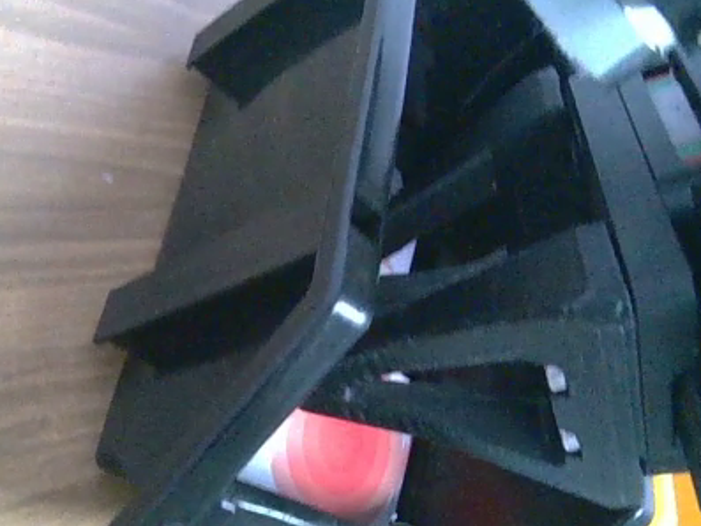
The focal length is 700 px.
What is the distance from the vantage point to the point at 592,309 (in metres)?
0.111

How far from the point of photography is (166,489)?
0.110 m

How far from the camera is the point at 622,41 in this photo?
0.103 metres

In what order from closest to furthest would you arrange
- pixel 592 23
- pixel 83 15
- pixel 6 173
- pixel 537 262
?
1. pixel 592 23
2. pixel 537 262
3. pixel 6 173
4. pixel 83 15

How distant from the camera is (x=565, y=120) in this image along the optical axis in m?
0.155

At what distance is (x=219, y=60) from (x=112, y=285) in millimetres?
73

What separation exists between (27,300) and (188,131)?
0.245 ft

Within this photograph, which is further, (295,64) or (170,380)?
(295,64)

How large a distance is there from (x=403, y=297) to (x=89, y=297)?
0.073 meters

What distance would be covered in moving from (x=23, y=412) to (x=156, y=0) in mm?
128

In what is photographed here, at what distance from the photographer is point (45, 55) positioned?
0.550 ft

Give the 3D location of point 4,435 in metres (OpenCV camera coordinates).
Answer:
(-0.070, 0.035, 0.132)

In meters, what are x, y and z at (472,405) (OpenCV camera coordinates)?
(0.027, 0.032, 0.157)

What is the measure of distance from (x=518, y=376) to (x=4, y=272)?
11.5 centimetres

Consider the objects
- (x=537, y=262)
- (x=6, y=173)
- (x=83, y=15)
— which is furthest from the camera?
(x=83, y=15)

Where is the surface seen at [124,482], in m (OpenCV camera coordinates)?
(-0.051, 0.050, 0.149)

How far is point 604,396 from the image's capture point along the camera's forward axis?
12.2 centimetres

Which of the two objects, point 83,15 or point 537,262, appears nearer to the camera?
point 537,262

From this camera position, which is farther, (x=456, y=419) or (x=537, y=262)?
(x=456, y=419)

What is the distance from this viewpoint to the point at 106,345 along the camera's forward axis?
0.156 meters

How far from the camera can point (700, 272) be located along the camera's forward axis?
0.397 ft

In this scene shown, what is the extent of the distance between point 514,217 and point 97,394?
0.103 m

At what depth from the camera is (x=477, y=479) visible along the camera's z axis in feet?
0.633
